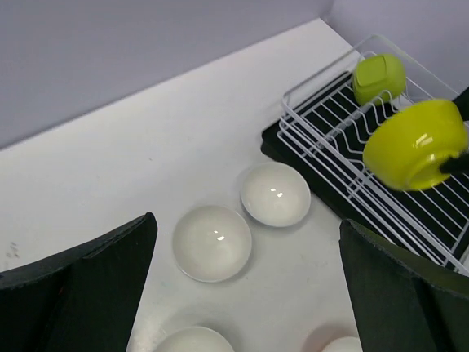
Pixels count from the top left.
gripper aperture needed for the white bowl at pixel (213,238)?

Around 11.5 centimeters

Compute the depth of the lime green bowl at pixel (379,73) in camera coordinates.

Around 60.6 centimeters

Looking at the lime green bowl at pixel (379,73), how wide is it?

Around 9.9 centimeters

